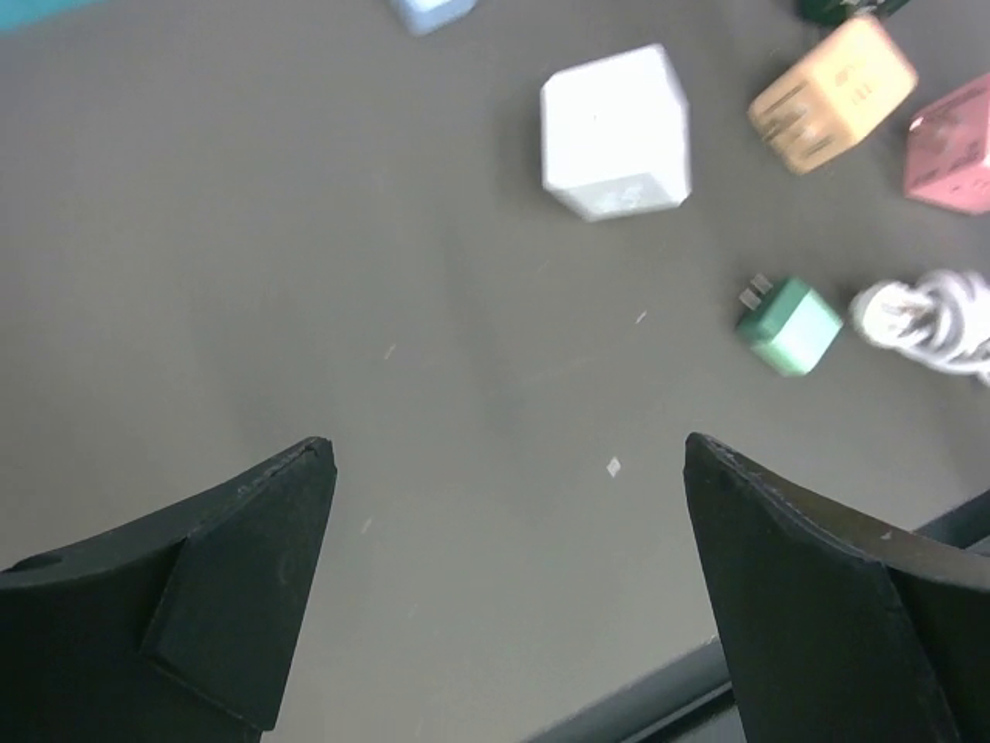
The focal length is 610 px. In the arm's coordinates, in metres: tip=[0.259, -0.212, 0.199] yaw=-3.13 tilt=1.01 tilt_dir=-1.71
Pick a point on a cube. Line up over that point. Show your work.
Cube: pixel (616, 158)
Where the gripper would land: (432, 447)
Gap right in the picture: about 0.080 m
Gap up in the picture: about 0.140 m
Picture right, in the arm's axes = (cos(yaw), sin(yaw)) = (cos(-3.13), sin(-3.13)) = (-1.000, -0.012)
Picture up, in the arm's axes = (-sin(yaw), cos(yaw)) = (0.012, -1.000)
Move = gap right * picture right + gap up * picture up = 0.080 * (-1.000, -0.012) + 0.140 * (0.012, -1.000) = (-0.078, -0.141) m
Target = tip + move = (0.259, -0.212) + (-0.078, -0.141) = (0.181, -0.353) m
Length of the move = sqrt((-0.078)^2 + (-0.141)^2) = 0.161 m
Lined up to begin with (within 0.02 m)? 0.161 >= 0.02, so no
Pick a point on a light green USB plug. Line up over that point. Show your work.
Light green USB plug: pixel (789, 325)
Where the gripper would land: (432, 447)
Gap right in the picture: about 0.205 m
Gap up in the picture: about 0.071 m
Picture right, in the arm's axes = (cos(yaw), sin(yaw)) = (cos(-3.13), sin(-3.13)) = (-1.000, -0.012)
Picture up, in the arm's axes = (-sin(yaw), cos(yaw)) = (0.012, -1.000)
Move = gap right * picture right + gap up * picture up = 0.205 * (-1.000, -0.012) + 0.071 * (0.012, -1.000) = (-0.204, -0.073) m
Target = tip + move = (0.259, -0.212) + (-0.204, -0.073) = (0.055, -0.285) m
Length of the move = sqrt((-0.204)^2 + (-0.073)^2) = 0.217 m
Lined up to begin with (within 0.02 m)? 0.217 >= 0.02, so no
